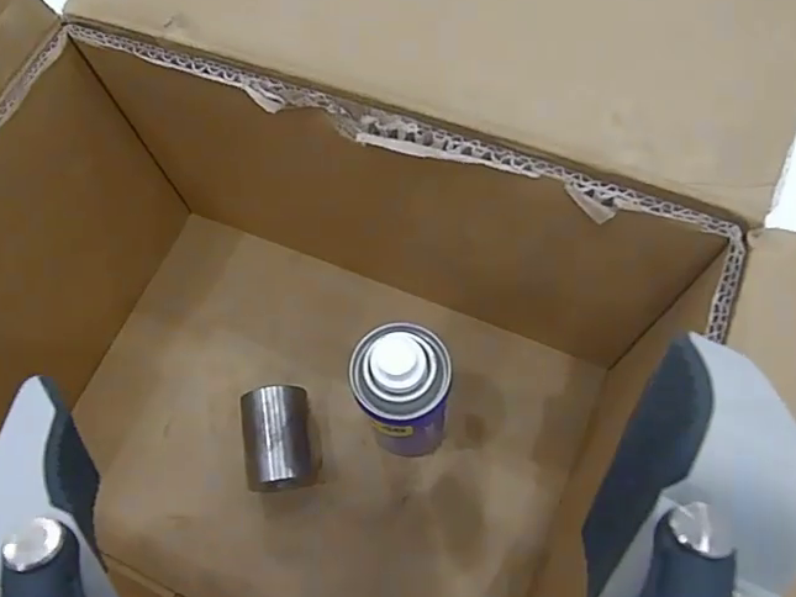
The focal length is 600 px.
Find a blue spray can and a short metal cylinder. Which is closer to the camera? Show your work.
Blue spray can: at (400, 399), depth ≈ 24.0 cm
Short metal cylinder: at (278, 437), depth ≈ 31.1 cm
Comparison: 24.0 < 31.1
Closer to the camera: blue spray can
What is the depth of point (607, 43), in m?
0.22
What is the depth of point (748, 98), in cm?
20.4
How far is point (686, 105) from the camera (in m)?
0.21
